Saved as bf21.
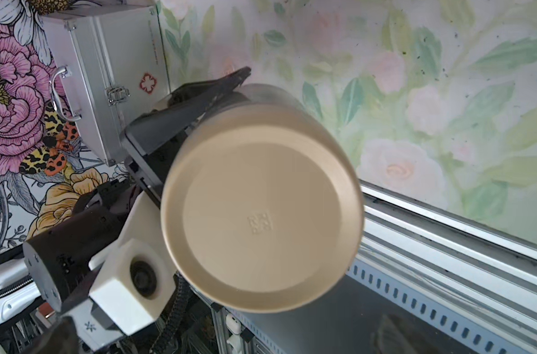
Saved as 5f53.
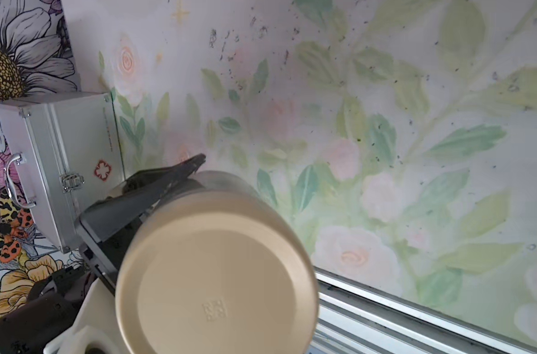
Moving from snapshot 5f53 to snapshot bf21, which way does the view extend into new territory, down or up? down
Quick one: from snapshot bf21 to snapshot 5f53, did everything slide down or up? down
